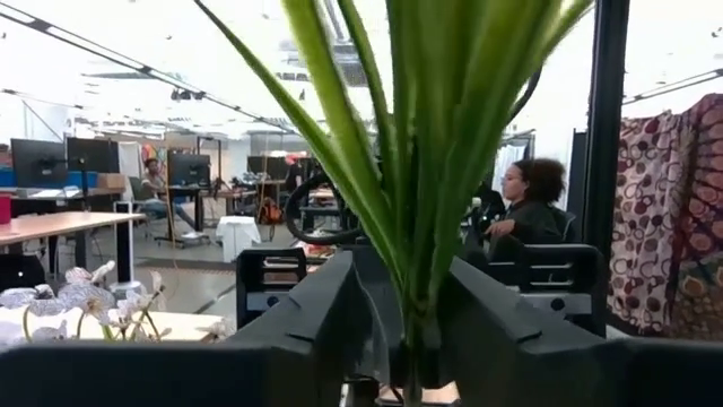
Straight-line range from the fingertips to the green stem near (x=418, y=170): 3.7 cm.
